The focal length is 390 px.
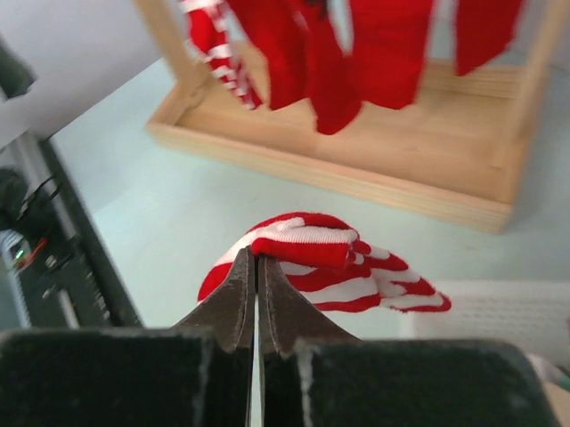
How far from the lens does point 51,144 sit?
2.600 ft

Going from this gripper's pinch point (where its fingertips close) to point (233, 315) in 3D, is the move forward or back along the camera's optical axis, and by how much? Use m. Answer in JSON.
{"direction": "back", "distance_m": 0.066}

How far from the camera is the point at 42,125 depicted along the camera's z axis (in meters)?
0.845

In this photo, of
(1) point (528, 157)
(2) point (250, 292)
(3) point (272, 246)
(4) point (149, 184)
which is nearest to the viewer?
(2) point (250, 292)

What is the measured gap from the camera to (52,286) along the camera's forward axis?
596mm

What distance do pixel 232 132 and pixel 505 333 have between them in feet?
1.611

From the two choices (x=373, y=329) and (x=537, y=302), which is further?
(x=373, y=329)

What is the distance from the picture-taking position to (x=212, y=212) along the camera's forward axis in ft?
1.978

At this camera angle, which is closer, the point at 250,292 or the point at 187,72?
the point at 250,292

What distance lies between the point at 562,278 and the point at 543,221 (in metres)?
0.073

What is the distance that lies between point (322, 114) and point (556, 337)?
0.327m

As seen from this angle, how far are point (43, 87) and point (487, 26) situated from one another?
839 millimetres

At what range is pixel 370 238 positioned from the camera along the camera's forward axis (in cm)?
52.1

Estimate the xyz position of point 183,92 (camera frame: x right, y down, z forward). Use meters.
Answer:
(-0.187, -0.222, 0.696)

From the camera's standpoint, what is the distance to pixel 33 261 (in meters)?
0.631

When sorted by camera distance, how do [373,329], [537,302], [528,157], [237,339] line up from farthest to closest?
[528,157], [373,329], [537,302], [237,339]

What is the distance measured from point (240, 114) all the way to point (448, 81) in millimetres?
340

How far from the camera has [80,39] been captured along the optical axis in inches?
30.83

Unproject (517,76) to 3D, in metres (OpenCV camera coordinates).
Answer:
(0.320, -0.190, 0.545)

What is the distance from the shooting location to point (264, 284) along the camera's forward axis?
10.5 centimetres

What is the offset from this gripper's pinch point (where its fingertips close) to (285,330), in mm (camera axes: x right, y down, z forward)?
(11, 6, -74)

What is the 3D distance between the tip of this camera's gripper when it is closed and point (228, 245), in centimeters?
42.5

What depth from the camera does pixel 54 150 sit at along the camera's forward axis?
0.779 m

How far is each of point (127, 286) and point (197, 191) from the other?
0.604 feet

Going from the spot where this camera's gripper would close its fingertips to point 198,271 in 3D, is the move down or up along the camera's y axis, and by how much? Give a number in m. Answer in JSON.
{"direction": "down", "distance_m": 0.068}

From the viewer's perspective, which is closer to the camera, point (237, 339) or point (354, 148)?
point (237, 339)

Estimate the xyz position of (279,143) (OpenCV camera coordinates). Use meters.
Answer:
(-0.011, -0.115, 0.633)
